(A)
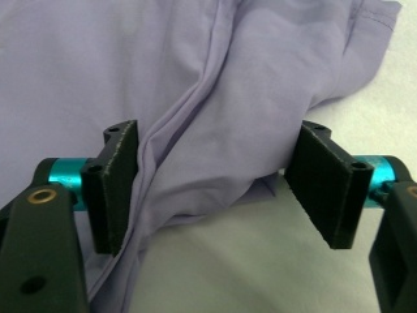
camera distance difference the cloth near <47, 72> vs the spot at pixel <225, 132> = 3 centimeters
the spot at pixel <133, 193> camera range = 9 centimeters
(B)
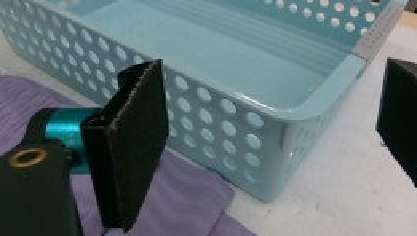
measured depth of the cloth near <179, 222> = 19 centimeters
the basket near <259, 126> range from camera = 16 centimeters
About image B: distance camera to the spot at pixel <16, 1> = 25 centimeters
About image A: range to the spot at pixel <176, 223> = 10 centimeters
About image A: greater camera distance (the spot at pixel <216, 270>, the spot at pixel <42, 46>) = the spot at pixel <42, 46>
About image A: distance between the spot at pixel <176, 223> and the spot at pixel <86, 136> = 5 centimeters
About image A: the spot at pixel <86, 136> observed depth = 10 centimeters
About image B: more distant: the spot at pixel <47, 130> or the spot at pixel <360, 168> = the spot at pixel <360, 168>
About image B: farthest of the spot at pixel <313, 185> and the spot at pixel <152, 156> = the spot at pixel <313, 185>
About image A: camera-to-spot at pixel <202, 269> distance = 9 centimeters
